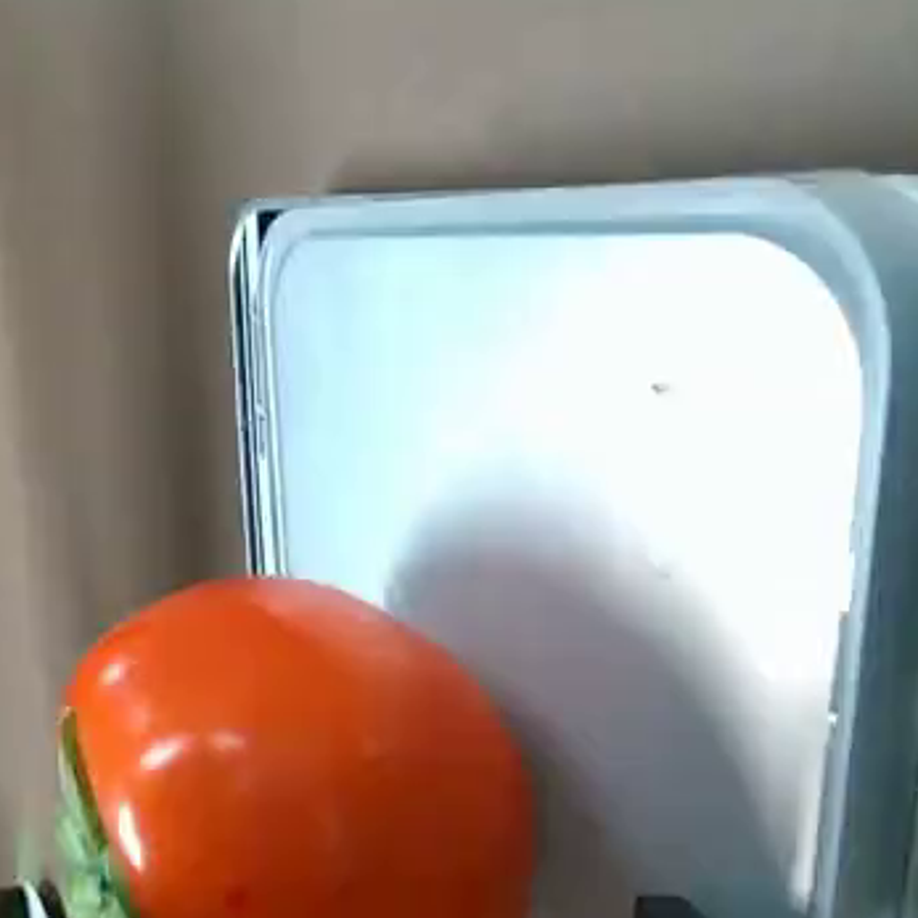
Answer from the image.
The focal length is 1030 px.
Query: Would moving right or moving left take the gripper toward the scale near (609,435)?
1. left 2. right
Result: 2.
Query: The tomato near (297,858) is where the scale near (609,435) has to end up. Which way does it move, left or right?
1. left 2. right
Result: 1.
Query: Toward the scale near (609,435), does the tomato near (297,858) need to move up or down in the image?
1. up 2. down
Result: 1.
